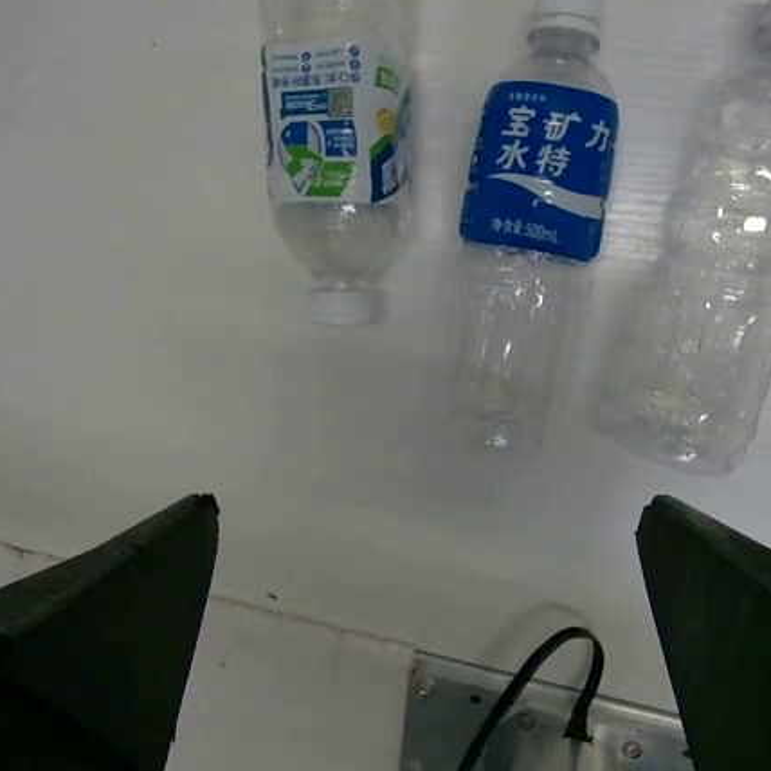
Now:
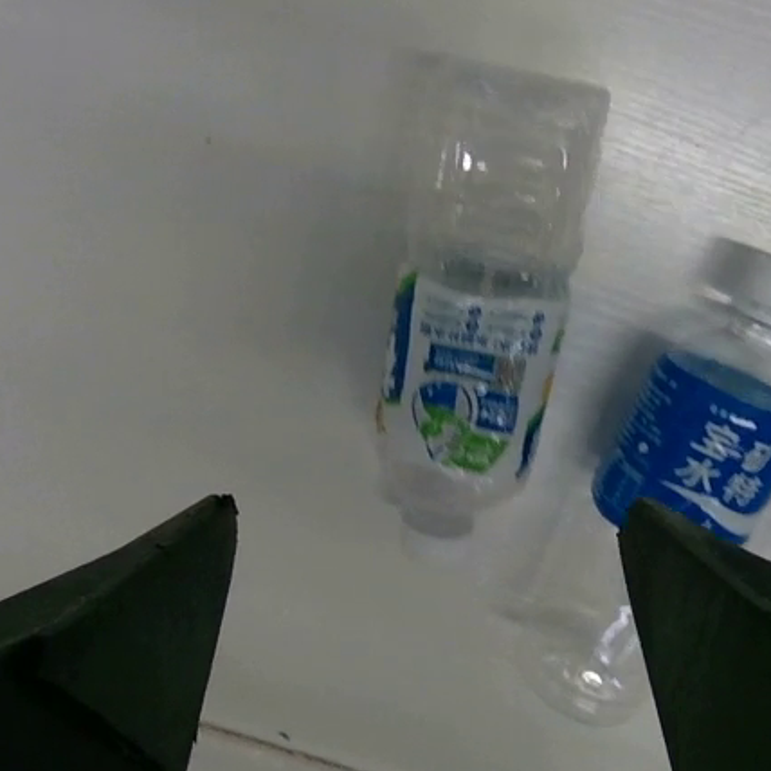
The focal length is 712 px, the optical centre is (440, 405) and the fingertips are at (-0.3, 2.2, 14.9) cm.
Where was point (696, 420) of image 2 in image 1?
[502, 113]
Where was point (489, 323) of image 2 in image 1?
[318, 63]
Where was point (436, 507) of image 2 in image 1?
[327, 253]
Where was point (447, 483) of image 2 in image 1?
[321, 222]
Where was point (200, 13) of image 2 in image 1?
out of view
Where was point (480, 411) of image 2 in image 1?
[326, 141]
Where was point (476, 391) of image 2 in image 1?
[320, 124]
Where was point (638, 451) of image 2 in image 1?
[473, 165]
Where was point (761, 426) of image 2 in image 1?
[552, 97]
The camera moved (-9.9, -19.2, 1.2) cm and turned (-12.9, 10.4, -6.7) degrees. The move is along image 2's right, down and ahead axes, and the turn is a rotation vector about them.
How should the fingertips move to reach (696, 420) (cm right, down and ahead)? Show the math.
Match in image 1: (502, 113)
Lens distortion: small
With the camera's turn undone = (502, 113) rotated by (12.9, -10.4, 6.7) degrees = (420, -92)
Parallax in y = -92 - 420 = -512 px
Pixels from centre = -92 - 405 = -497 px
Depth = (focal length * move down - pixels from centre * move ahead) / parallax = (712 * (-19.2) - (-497) * 1.2) / (-512) = (-13670.4 - (-596.4)) / (-512) = -13074 / (-512) = 25.5 cm
Right of the camera = (x - centre x) * depth / focal length = (696 - 440) * 25.5 / 712 = 9.2 cm
Down from the camera = (y - centre y) * depth / focal length = (420 - 405) * 25.5 / 712 = 0.5 cm
Offset = (right, down, depth) - fingertips = (9.2, 0.5, 25.5) - (-0.3, 2.2, 14.9) = (9.5, -1.7, 10.6) cm
Between the fingers? no
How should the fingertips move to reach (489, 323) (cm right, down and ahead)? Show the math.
Match in image 1: (318, 63)
Lens distortion: small
With the camera's turn undone = (318, 63) rotated by (12.9, -10.4, 6.7) degrees = (209, -211)
Parallax in y = -211 - 323 = -534 px
Pixels from centre = -211 - 405 = -616 px
Depth = (focal length * move down - pixels from centre * move ahead) / parallax = (712 * (-19.2) - (-616) * 1.2) / (-534) = (-13670.4 - (-739.2)) / (-534) = -12931.2 / (-534) = 24.2 cm
Right of the camera = (x - centre x) * depth / focal length = (489 - 440) * 24.2 / 712 = 1.7 cm
Down from the camera = (y - centre y) * depth / focal length = (323 - 405) * 24.2 / 712 = -2.8 cm
Offset = (right, down, depth) - fingertips = (1.7, -2.8, 24.2) - (-0.3, 2.2, 14.9) = (2.0, -5.0, 9.3) cm
Between the fingers? no
